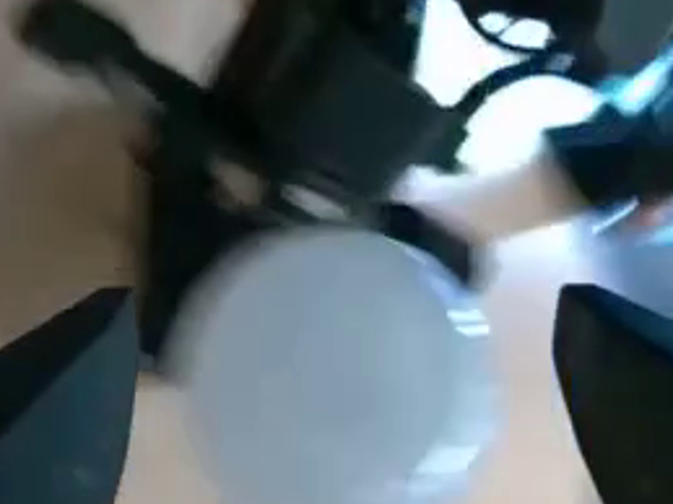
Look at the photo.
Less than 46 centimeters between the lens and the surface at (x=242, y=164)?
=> yes
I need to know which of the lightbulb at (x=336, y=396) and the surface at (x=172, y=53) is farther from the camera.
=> the surface at (x=172, y=53)
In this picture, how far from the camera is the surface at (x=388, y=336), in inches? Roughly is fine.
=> 6 inches
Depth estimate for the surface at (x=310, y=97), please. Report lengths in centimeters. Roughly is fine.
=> 22 centimeters
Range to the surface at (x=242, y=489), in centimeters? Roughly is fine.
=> 14 centimeters
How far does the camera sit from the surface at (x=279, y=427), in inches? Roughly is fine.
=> 6 inches
